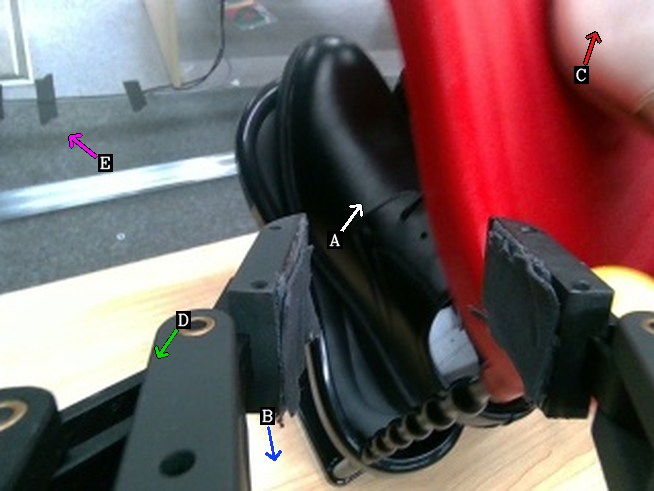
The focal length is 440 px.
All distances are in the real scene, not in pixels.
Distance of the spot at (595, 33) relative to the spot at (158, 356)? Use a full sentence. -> Taking depth into account, the spot at (158, 356) and the spot at (595, 33) are 0.166 meters apart.
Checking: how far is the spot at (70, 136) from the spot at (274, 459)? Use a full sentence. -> The Euclidean distance from the spot at (70, 136) to the spot at (274, 459) measures 1.295 meters.
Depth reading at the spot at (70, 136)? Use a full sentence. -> In camera coordinates, the spot at (70, 136) has a depth of 1.346 meters.
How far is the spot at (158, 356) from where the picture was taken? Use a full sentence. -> From where the picture was taken, the spot at (158, 356) is about 0.066 meters away.
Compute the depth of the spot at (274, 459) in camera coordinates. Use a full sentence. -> The distance from the camera to the spot at (274, 459) comes out to 0.392 meters.
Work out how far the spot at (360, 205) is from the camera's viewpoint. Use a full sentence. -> Seen from the camera, the spot at (360, 205) lies at a depth of 0.273 meters.
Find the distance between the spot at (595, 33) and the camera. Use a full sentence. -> The spot at (595, 33) has a depth from the camera of 0.144 meters.
